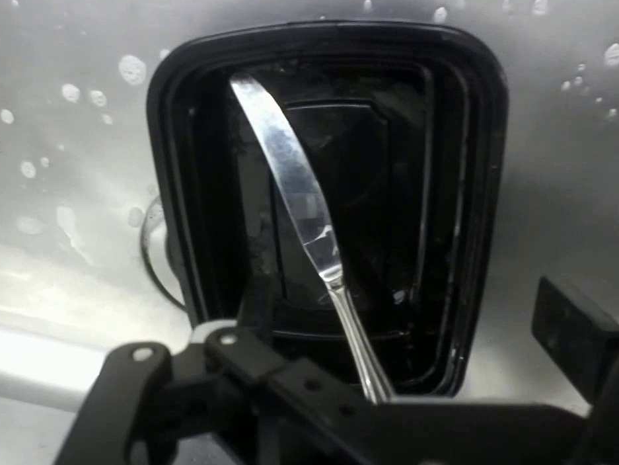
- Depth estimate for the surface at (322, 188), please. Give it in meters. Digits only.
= 0.270
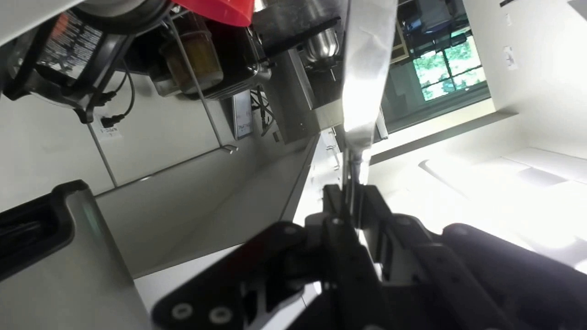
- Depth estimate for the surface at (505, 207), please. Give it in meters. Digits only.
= 2.835
